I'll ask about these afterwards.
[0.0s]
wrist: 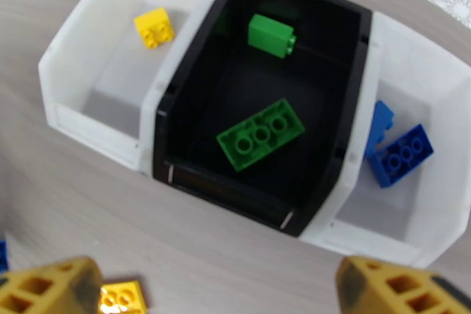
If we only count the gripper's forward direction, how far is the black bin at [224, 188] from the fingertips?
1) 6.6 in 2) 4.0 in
2) 4.0 in

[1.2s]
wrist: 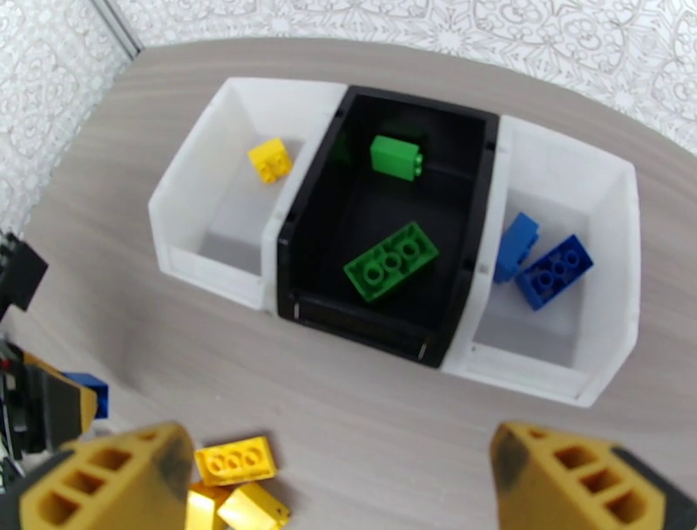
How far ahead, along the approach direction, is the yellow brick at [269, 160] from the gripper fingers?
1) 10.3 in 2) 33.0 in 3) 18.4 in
1) 10.3 in

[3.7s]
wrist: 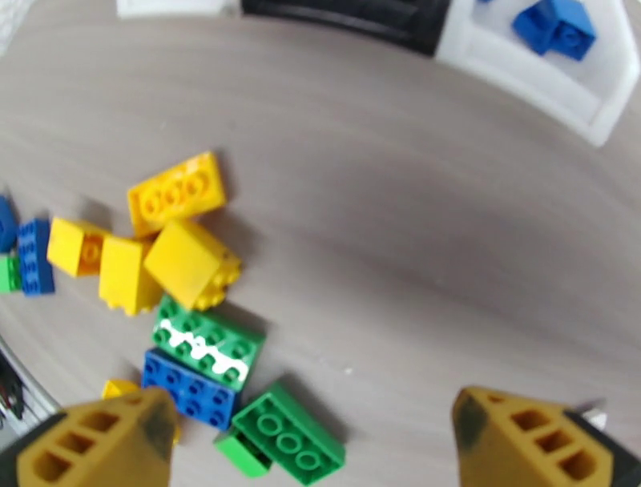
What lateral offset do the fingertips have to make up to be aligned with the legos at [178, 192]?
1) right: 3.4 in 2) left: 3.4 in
2) left: 3.4 in

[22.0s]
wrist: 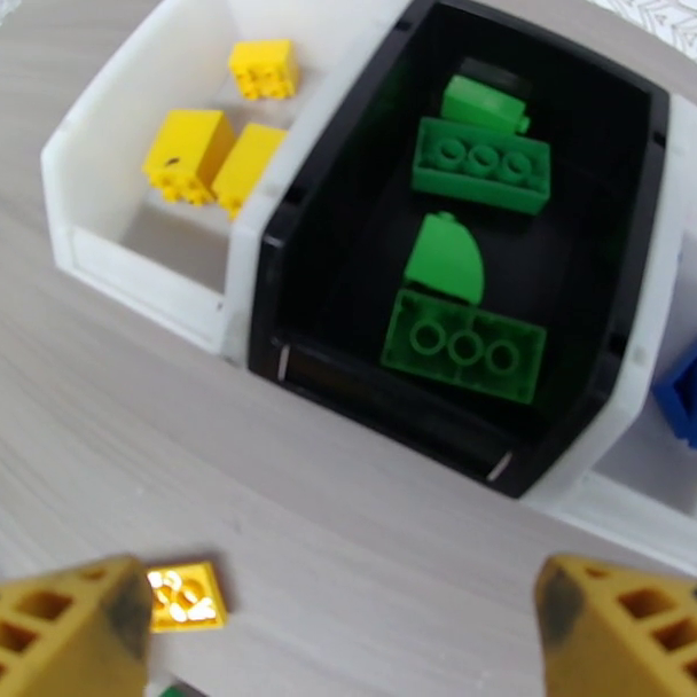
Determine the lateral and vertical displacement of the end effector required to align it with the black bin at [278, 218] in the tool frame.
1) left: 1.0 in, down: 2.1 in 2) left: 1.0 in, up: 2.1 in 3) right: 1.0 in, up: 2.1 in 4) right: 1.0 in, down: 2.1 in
2) left: 1.0 in, up: 2.1 in

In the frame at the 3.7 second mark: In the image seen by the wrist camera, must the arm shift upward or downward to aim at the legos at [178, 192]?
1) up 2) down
1) up

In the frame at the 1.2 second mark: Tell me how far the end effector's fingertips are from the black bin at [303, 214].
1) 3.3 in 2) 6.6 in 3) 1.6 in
2) 6.6 in

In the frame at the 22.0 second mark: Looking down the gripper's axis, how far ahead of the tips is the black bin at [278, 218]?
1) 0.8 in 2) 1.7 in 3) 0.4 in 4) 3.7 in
4) 3.7 in

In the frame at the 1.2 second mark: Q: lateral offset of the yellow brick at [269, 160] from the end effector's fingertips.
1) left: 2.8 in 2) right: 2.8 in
1) left: 2.8 in

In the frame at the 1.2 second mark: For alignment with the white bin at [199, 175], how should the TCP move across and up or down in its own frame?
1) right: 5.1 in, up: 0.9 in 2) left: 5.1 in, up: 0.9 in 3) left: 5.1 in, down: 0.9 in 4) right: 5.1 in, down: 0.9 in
2) left: 5.1 in, up: 0.9 in

